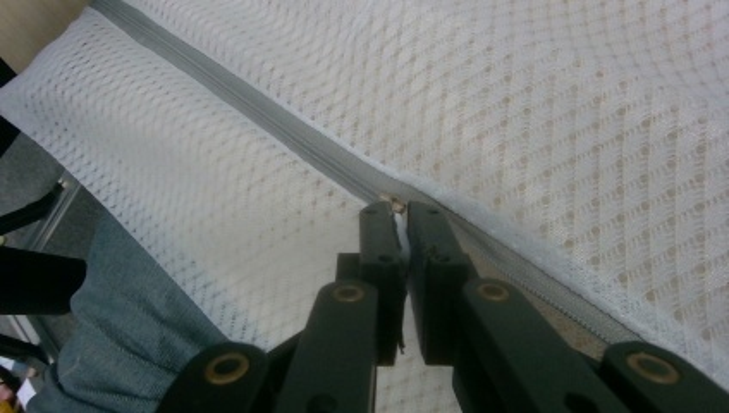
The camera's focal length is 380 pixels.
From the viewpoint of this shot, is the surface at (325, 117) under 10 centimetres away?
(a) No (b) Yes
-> (a) No
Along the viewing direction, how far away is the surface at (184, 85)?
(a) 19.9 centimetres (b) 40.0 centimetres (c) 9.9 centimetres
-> (a) 19.9 centimetres
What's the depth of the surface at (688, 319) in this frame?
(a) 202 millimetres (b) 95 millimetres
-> (b) 95 millimetres
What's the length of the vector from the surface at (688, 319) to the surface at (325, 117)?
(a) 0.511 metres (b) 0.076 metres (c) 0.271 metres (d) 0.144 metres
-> (d) 0.144 metres
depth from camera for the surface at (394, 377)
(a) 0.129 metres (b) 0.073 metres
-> (a) 0.129 metres
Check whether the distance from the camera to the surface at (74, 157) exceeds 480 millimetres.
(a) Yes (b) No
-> (b) No
